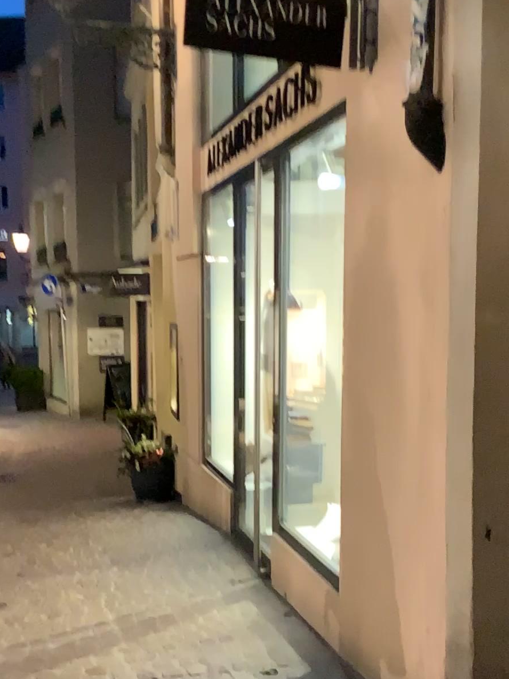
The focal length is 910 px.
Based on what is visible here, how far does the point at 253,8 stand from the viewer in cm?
342

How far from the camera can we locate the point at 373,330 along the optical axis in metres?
3.44

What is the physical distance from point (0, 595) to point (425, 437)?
2795 mm

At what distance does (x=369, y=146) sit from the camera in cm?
341

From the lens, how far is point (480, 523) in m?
2.87

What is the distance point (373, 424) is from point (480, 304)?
81cm

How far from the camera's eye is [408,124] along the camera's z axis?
3.00m

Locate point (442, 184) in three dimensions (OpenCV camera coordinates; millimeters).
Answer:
(603, -495, 2954)

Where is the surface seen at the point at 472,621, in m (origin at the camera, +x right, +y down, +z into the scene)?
(0.70, 0.91, 2.86)

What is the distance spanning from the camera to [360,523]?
3.54 meters

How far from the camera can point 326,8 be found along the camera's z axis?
355 cm

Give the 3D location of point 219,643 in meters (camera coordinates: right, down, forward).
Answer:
(-0.16, 1.42, 4.16)

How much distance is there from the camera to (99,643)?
4165 mm

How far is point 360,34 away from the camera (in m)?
3.59
